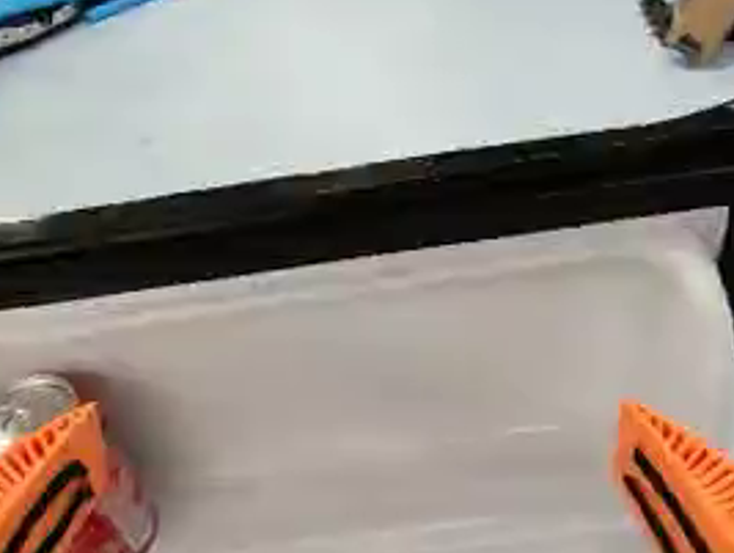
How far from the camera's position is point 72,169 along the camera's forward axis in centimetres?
197.7

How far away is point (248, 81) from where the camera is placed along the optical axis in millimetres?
2279

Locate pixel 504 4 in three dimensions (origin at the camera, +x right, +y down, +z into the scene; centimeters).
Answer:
(51.9, -103.1, 248.8)

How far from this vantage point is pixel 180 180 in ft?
6.052

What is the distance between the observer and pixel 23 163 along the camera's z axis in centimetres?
205.4

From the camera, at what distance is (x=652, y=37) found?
211.5 centimetres

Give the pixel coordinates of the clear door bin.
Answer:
(361, 364)

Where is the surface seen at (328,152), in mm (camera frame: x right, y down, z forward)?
(-109, -349, 1851)

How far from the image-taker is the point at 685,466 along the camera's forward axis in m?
0.146

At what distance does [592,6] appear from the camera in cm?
235.9

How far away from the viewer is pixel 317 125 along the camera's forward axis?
1.965 meters
